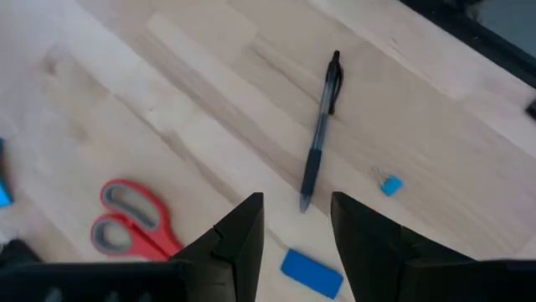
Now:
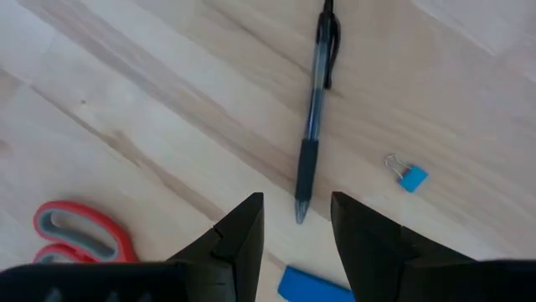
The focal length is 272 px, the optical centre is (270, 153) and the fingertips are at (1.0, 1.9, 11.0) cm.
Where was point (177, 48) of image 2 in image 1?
[224, 76]
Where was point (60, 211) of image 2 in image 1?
[120, 188]
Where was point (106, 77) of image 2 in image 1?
[171, 93]
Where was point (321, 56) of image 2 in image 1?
[328, 91]
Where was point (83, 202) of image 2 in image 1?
[138, 182]
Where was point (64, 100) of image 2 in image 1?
[138, 107]
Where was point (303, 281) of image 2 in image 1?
[304, 263]
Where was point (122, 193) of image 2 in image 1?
[169, 179]
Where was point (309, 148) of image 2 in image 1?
[314, 156]
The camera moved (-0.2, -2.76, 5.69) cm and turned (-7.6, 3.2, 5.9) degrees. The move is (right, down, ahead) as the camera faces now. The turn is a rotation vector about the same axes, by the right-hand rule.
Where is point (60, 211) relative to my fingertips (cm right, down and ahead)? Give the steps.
Match in image 1: (120, 188)
Lens distortion: small
Corrected for the turn = (120, 188) rotated by (7.6, -3.2, -5.9) degrees = (104, 169)
Parallax in x = 104 − 60 = 44 px
Pixels from centre = 104 − 270 = -166 px
Depth = (focal length × move right − pixels from centre × move ahead) / parallax = (272 × (-0.2) − (-166) × 5.69) / 44 = (-54.4 − (-944.54)) / 44 = 890.14 / 44 = 20.2 cm
Right of the camera ≈ -15.8 cm
Down from the camera ≈ 4.4 cm
Offset = (right, down, depth) − fingertips = (-15.8, 4.4, 20.2) − (1.0, 1.9, 11.0) = (-16.8, 2.5, 9.2) cm
Between the fingers? no
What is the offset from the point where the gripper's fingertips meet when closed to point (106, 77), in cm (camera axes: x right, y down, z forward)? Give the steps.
Match in image 1: (171, 93)
Lens distortion: small
Corrected for the turn = (171, 93) rotated by (7.6, -3.2, -5.9) degrees = (141, 64)
Parallax in x = 141 − 106 = 35 px
Pixels from centre = 141 − 270 = -129 px
Depth = (focal length × move right − pixels from centre × move ahead) / parallax = (272 × (-0.2) − (-129) × 5.69) / 35 = (-54.4 − (-734.01)) / 35 = 679.61 / 35 = 19.4 cm
Right of the camera = (x − centre x) × depth / focal length = (106 − 270) × 19.4 / 272 = -11.7 cm
Down from the camera = (y − centre y) × depth / focal length = (77 − 153) × 19.4 / 272 = -5.4 cm
Offset = (right, down, depth) − fingertips = (-11.7, -5.4, 19.4) − (1.0, 1.9, 11.0) = (-12.7, -7.3, 8.4) cm
Between the fingers? no
